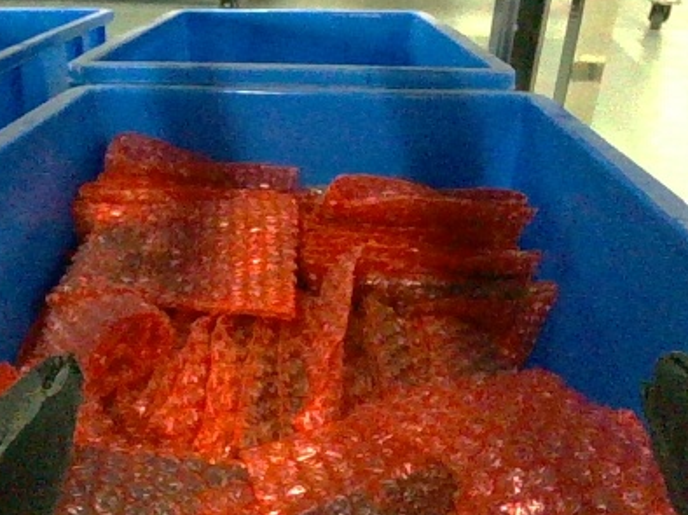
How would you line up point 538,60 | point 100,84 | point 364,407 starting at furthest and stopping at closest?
1. point 538,60
2. point 100,84
3. point 364,407

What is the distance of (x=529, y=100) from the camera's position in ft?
1.650

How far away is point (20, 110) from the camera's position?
0.647m

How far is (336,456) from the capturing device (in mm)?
259

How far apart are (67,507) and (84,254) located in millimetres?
210

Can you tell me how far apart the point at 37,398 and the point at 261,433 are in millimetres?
217

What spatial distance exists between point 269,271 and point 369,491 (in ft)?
0.548

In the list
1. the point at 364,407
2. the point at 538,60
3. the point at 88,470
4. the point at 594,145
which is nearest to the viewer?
the point at 88,470

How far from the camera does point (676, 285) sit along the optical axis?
0.287 meters

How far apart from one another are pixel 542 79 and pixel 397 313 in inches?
19.87

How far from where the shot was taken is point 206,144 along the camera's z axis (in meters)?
0.517

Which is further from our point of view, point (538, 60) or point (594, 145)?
point (538, 60)

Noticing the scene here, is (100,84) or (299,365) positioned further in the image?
(100,84)

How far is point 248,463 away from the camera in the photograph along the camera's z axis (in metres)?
0.262

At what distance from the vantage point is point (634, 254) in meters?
0.327

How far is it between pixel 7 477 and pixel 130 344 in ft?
0.827

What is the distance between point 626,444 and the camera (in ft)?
0.877

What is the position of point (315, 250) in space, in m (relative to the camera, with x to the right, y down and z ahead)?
(-0.018, -0.004, 0.424)

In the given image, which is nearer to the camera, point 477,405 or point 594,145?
point 477,405

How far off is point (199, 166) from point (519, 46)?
45.7cm

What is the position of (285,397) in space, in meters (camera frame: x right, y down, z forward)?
(-0.027, 0.062, 0.317)

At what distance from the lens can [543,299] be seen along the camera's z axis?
1.384ft

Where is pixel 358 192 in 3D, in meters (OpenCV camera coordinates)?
(0.008, -0.040, 0.436)
